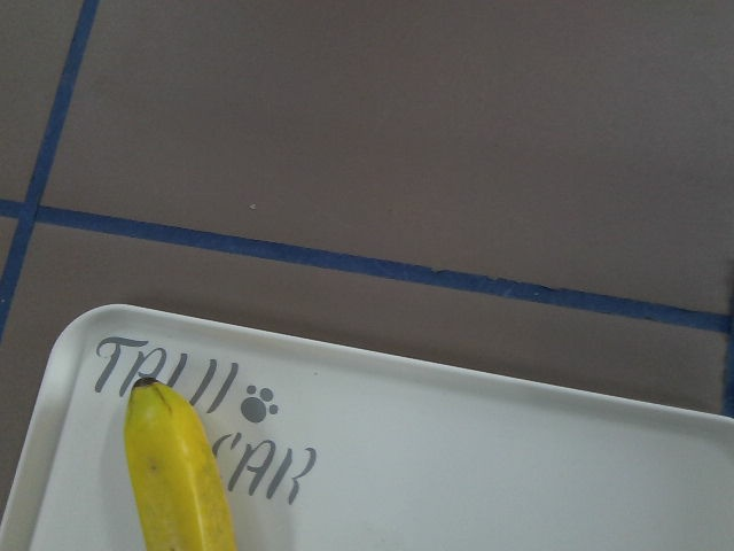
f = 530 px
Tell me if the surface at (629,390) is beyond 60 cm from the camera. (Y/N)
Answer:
N
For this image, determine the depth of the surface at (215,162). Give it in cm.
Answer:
The surface at (215,162) appears at a camera distance of 31.2 cm.
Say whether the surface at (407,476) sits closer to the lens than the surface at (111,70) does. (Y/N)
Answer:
Y
